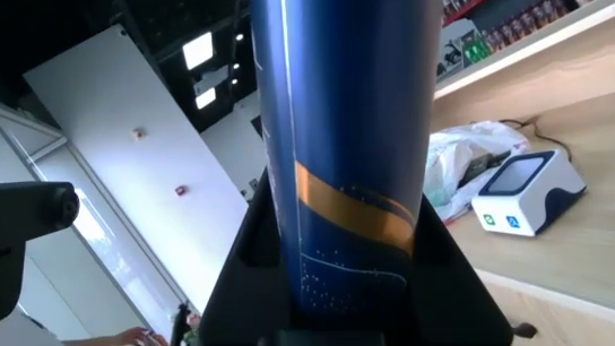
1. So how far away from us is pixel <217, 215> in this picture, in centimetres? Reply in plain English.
The scene depth at pixel <217, 215> is 328.0 cm.
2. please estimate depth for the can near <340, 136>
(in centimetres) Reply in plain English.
Along the camera's viewing axis, the can near <340, 136> is 5.6 cm out.
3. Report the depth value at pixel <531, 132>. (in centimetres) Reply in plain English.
Seen from the camera, pixel <531, 132> lies at a depth of 80.2 cm.
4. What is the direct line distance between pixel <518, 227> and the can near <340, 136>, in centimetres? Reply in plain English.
The Euclidean distance from pixel <518, 227> to the can near <340, 136> measures 51.9 cm.
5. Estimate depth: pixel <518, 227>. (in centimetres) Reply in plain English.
Pixel <518, 227> sits 48.9 cm from the camera.
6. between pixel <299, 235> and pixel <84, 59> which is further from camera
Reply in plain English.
Out of pixel <299, 235> and pixel <84, 59>, the one further from the camera is pixel <84, 59>.
